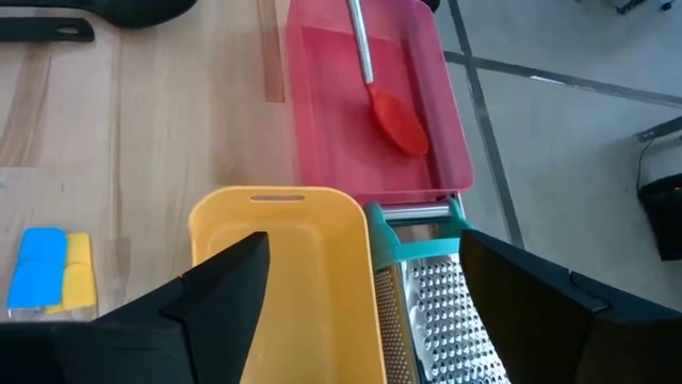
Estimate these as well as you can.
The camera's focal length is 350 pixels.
Q1. Tell me the sideways offset of the silver ribbed grater @ column 437, row 309 relative to the end effector. Answer in millimetres.
A1. right: 71mm

Q2. Tell me the sideways offset of the red-handled spoon @ column 396, row 121 relative to the end effector. Answer in millimetres.
A2. right: 59mm

Q3. Tell me the sideways offset of the orange tray @ column 283, row 266 relative to the end effector. Answer in millimetres.
A3. left: 66mm

